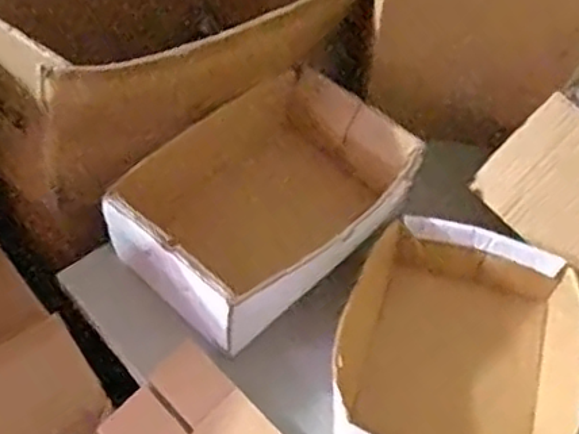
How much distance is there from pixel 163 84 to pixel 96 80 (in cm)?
6.2

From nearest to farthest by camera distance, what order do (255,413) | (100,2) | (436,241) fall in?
(255,413)
(436,241)
(100,2)

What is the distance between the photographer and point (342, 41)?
79.2cm

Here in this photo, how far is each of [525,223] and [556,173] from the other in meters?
0.054

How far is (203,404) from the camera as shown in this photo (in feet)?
2.156

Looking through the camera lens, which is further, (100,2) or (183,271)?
(100,2)

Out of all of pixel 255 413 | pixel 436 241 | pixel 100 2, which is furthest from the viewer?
pixel 100 2

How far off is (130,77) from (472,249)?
0.351 metres

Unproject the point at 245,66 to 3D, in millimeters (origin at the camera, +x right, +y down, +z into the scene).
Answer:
(-43, -146, 762)

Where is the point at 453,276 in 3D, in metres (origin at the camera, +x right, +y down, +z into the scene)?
(0.151, 0.054, 0.734)

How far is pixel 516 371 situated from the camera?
0.710m

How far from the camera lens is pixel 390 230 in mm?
733

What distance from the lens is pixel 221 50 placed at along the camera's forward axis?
0.743 metres

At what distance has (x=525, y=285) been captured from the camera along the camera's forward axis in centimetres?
73.2

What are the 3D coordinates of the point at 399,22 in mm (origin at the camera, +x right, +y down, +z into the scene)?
(111, -197, 799)

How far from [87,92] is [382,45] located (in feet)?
0.995

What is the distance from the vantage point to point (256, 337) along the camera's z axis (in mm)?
712

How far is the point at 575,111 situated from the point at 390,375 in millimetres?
297

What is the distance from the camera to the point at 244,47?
755 mm

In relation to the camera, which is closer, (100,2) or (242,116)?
(242,116)

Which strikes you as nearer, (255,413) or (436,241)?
(255,413)

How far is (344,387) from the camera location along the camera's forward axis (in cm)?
69.3

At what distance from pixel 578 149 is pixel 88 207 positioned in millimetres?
471
